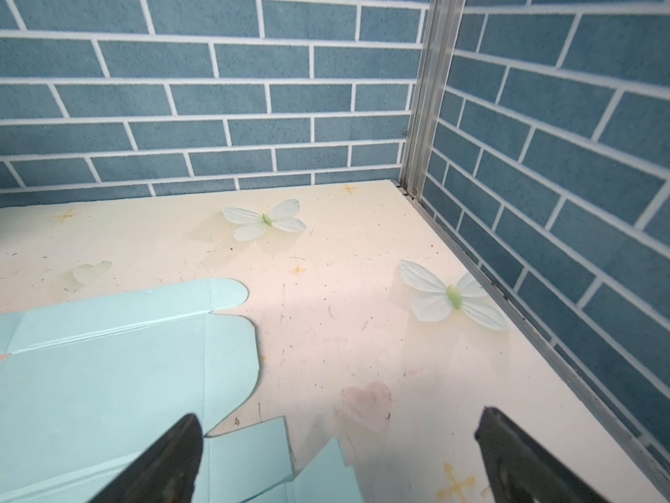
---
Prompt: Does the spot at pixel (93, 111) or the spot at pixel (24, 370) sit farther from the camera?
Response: the spot at pixel (93, 111)

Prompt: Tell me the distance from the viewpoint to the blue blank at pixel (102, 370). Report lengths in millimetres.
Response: 211 millimetres

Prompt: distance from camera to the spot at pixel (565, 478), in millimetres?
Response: 63 millimetres

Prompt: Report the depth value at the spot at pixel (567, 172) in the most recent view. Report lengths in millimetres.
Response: 264 millimetres

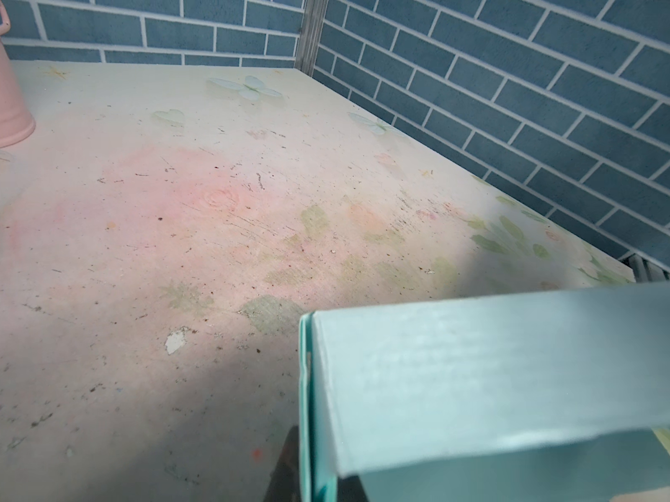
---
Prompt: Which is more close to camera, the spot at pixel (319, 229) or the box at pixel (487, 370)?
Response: the box at pixel (487, 370)

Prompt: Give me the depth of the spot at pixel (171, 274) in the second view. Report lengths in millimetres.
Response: 187 millimetres

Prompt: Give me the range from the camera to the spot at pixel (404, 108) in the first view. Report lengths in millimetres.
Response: 471 millimetres

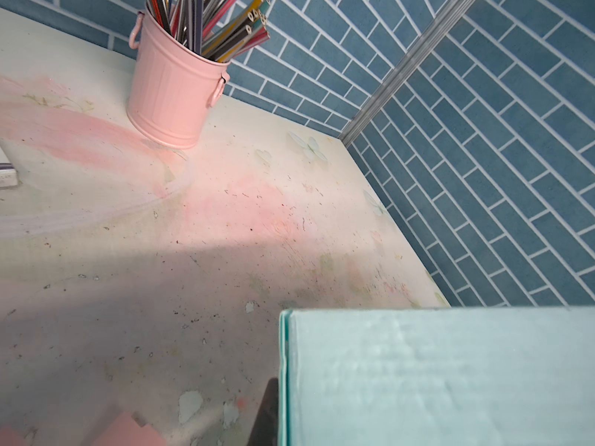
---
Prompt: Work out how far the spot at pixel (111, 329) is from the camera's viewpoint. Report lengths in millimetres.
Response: 182 millimetres

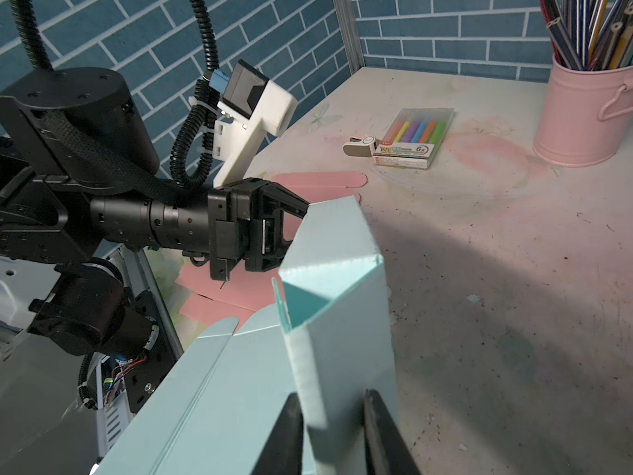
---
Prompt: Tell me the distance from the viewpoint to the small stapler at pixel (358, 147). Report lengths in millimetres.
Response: 519 millimetres

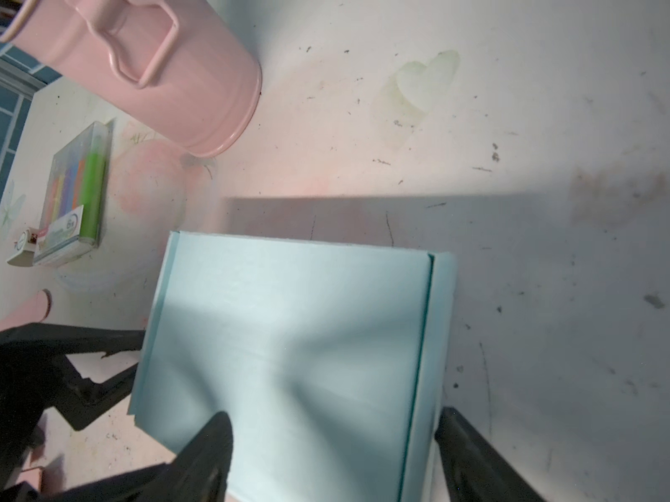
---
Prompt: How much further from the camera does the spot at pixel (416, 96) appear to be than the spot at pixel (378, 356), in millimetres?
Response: 64 millimetres

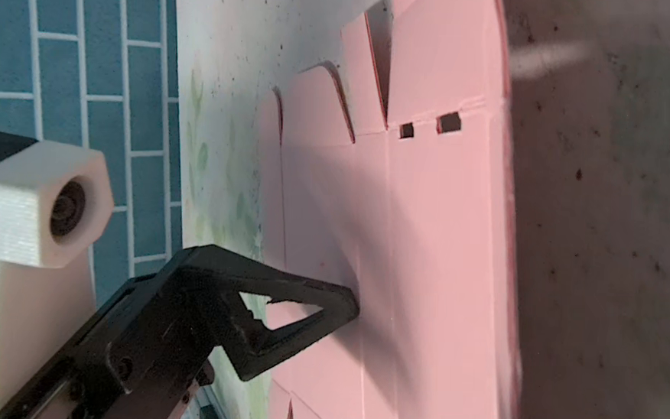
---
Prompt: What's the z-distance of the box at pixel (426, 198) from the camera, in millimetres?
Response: 164 millimetres

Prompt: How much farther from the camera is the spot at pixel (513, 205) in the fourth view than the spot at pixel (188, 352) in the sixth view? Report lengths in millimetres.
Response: 77 millimetres

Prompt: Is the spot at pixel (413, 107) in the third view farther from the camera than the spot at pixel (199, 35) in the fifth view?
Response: yes

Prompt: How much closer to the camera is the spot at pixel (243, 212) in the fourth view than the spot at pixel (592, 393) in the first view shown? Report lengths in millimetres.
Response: 52 millimetres

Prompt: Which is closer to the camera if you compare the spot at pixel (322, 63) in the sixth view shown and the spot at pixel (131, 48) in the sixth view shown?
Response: the spot at pixel (322, 63) in the sixth view shown

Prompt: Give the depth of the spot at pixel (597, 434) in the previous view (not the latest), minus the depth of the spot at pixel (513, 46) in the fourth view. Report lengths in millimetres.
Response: -413 millimetres

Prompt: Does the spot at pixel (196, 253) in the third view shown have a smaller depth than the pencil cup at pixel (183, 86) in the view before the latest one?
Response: no

